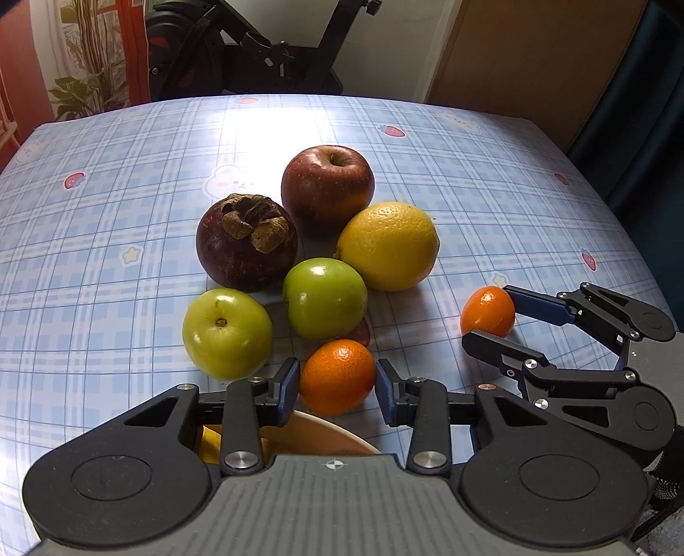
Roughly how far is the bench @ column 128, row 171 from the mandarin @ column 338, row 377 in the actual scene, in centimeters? Best guess: 26.9 cm.
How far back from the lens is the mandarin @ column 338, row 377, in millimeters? 136 mm.
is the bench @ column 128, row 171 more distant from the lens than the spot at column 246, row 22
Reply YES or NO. NO.
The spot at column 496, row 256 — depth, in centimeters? It's about 25.0 cm away.
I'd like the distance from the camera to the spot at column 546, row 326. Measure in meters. The spot at column 546, row 326 sits about 0.220 m away.
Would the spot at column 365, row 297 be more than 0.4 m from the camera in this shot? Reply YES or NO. NO.
